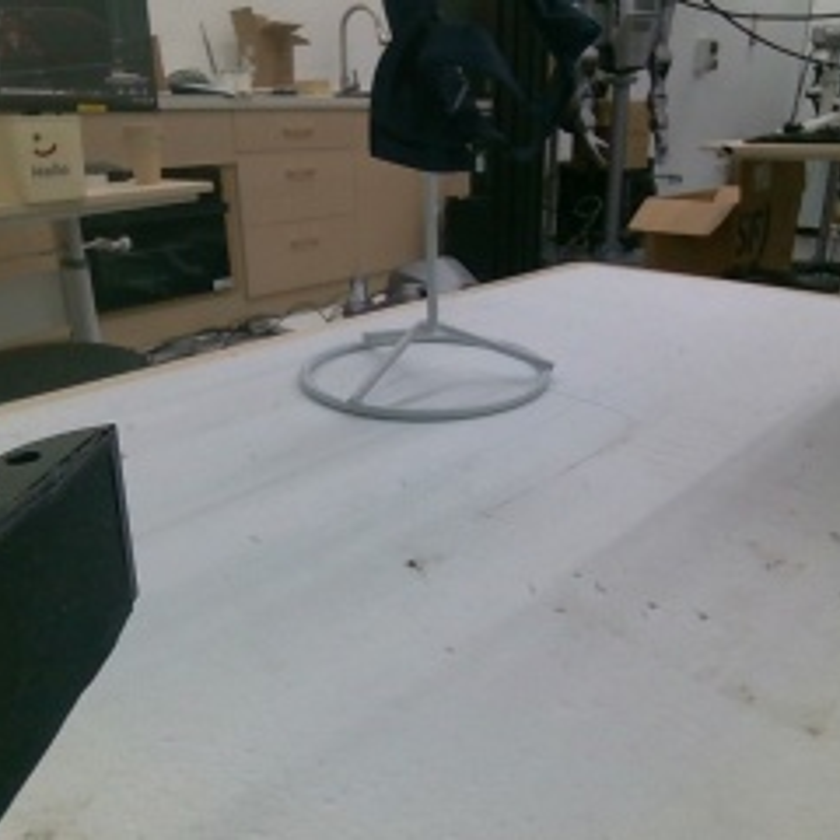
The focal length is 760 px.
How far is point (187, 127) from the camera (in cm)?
256.9
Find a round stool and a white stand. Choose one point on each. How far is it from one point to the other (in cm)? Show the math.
Round stool: at (12, 376), depth ≈ 112.9 cm
White stand: at (407, 411), depth ≈ 36.1 cm
Difference across the image ≈ 60.1 cm
Depth difference = 112.9 - 36.1 = 76.8 cm
Total distance = √(difference across the image² + depth difference²) = √(60.1² + 76.8²) = 97.5 cm
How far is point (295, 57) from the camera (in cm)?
295.5
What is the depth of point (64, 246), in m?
1.858
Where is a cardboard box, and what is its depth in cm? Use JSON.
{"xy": [719, 232], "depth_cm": 220.1}
